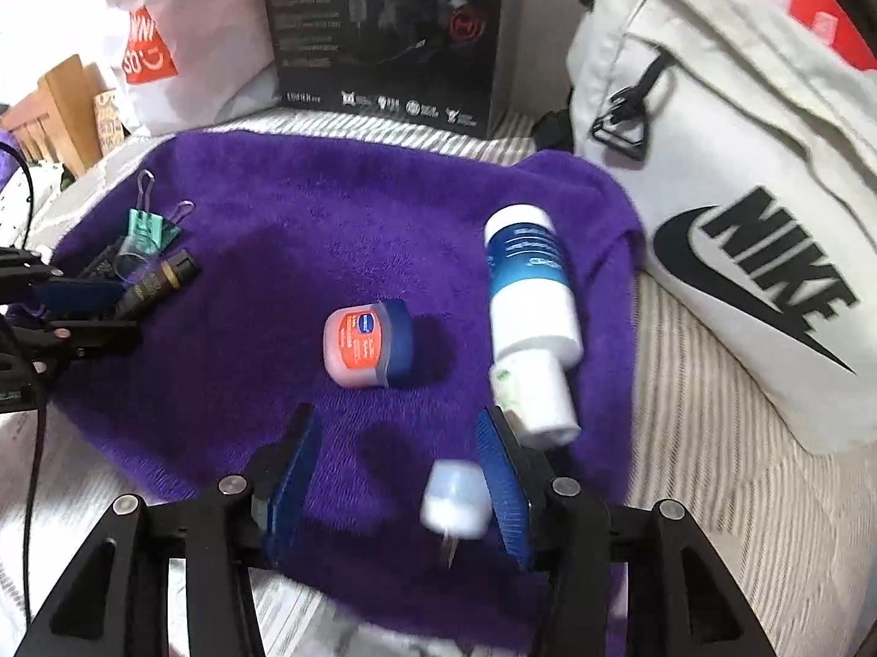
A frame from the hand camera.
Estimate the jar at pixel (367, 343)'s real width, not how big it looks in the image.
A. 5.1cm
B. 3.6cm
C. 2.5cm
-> B
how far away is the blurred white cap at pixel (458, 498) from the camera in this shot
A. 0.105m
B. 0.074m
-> A
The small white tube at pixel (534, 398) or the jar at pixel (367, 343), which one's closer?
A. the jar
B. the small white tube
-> B
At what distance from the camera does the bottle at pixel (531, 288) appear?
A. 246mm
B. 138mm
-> B
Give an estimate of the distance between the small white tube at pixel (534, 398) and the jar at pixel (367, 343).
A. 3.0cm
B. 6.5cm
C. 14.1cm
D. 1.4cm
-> B
